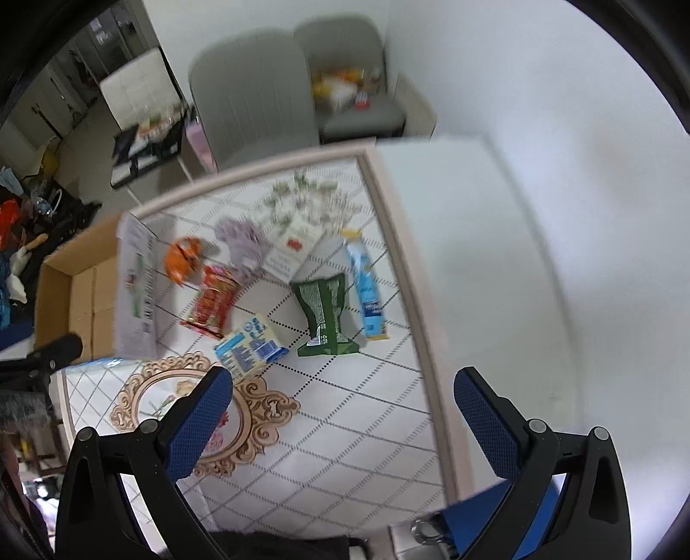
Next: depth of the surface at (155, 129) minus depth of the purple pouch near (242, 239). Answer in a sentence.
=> The depth offset of the surface at (155, 129) relative to the purple pouch near (242, 239) is 44 cm.
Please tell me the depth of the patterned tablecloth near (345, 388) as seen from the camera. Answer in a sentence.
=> The distance between the lens and the patterned tablecloth near (345, 388) is 37 cm.
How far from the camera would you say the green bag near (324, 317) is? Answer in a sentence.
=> The image puts the green bag near (324, 317) at a depth of 34 cm.
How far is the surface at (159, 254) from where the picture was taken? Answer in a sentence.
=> The surface at (159, 254) appears at a camera distance of 42 cm.
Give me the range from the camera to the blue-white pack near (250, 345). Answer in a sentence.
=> The camera sees the blue-white pack near (250, 345) at a depth of 34 cm.
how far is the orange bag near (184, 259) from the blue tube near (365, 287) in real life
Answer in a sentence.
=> The estimated distance from the orange bag near (184, 259) to the blue tube near (365, 287) is 29 cm.
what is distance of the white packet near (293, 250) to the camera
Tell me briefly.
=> The white packet near (293, 250) sits 42 cm from the camera.
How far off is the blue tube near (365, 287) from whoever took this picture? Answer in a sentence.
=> The camera's distance to the blue tube near (365, 287) comes out to 39 cm.
